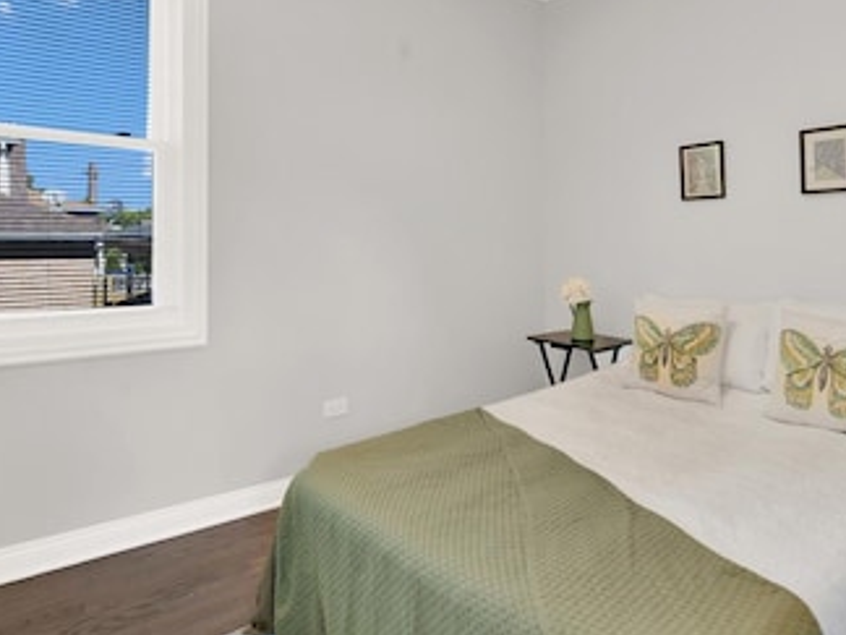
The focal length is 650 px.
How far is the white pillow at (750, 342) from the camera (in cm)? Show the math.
Endpoints: (755, 302), (746, 391)
Physical size ≈ 39.6 cm
Apparent size = √((755 - 746)² + (391 - 302)²) = 89 px
Distance = focal length · physical size / apparent size = 650 · 39.6 / 89 = 289.2 cm
